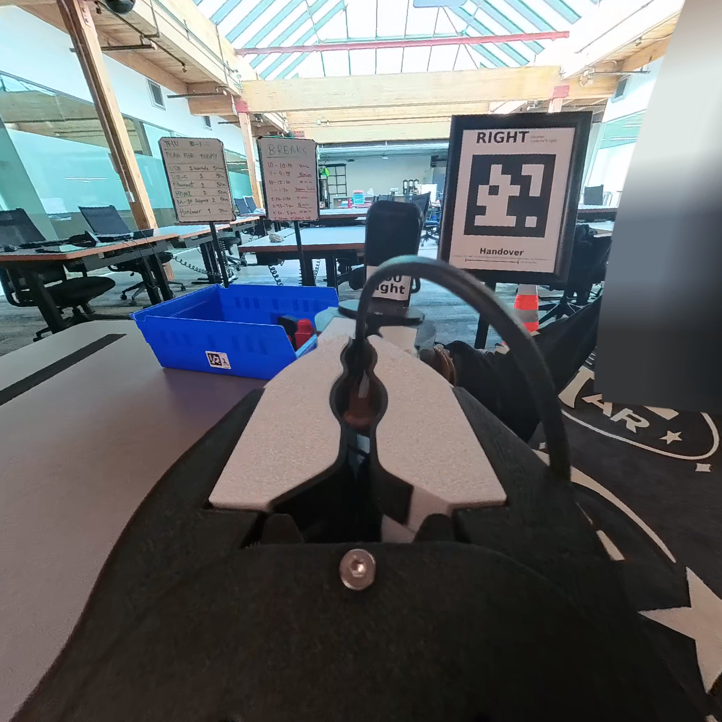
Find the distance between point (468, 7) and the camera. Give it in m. 4.793 m or so.
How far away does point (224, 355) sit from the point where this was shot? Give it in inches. Looks like 19.1 in.
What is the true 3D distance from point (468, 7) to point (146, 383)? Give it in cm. 737.5 cm
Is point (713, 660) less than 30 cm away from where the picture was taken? Yes
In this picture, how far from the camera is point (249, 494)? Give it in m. Estimated at 0.065 m.
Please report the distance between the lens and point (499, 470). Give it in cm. Approximately 6.9 cm.
